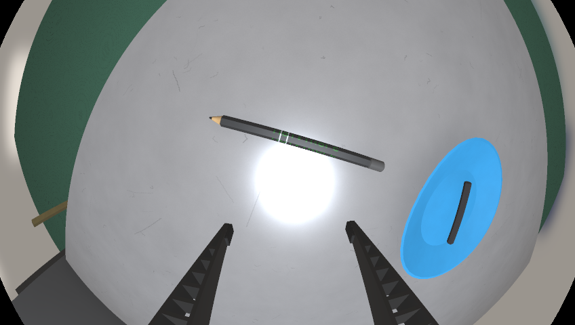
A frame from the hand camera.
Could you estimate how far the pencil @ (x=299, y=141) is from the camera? 0.135m
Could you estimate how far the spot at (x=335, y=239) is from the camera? 0.163m
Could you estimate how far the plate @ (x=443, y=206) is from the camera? 0.151m
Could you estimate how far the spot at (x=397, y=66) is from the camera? 0.127m
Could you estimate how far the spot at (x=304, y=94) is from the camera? 0.135m
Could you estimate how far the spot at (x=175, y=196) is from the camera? 0.157m
